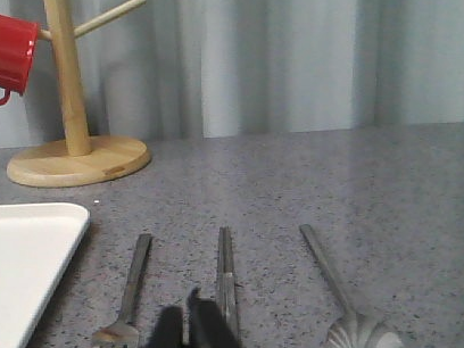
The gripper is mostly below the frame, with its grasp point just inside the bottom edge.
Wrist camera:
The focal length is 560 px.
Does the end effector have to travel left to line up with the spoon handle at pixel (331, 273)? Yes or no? No.
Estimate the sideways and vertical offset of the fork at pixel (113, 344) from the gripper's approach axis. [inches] Left by 1.4in and down by 3.6in.
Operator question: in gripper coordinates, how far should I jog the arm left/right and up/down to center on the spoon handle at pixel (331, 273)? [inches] Right by 3.5in and down by 3.8in.
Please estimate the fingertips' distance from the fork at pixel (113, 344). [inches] 6.4in.
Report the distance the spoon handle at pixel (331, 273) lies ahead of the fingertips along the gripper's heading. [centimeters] 20.9cm.
